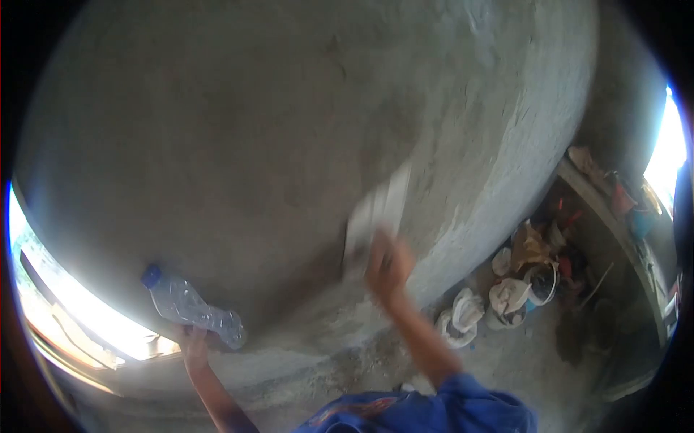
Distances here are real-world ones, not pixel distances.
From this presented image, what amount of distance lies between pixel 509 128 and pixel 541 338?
176.8 centimetres

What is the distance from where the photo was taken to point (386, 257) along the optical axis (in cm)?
31.8

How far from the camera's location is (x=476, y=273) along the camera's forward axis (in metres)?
1.541

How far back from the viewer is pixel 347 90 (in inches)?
7.16

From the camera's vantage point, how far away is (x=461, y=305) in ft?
4.147

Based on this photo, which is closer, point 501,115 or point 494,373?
point 501,115

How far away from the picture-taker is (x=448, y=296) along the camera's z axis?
4.450 ft

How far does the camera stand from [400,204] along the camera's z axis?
0.338 m

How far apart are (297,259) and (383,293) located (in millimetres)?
144

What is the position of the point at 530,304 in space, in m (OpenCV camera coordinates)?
(1.223, 0.605, 1.058)

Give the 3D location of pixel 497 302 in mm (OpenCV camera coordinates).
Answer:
(954, 563, 1132)

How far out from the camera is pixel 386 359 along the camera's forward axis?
1.182m

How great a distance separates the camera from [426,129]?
26.4 cm

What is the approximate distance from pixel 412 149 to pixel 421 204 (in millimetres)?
131

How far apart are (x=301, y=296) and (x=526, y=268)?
5.363ft

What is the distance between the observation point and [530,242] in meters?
1.267

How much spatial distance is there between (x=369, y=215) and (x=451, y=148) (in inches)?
6.66

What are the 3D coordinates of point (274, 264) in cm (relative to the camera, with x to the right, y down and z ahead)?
(-10.6, 6.8, 29.4)

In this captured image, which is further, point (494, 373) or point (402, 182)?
point (494, 373)

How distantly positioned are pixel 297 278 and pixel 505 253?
1768mm
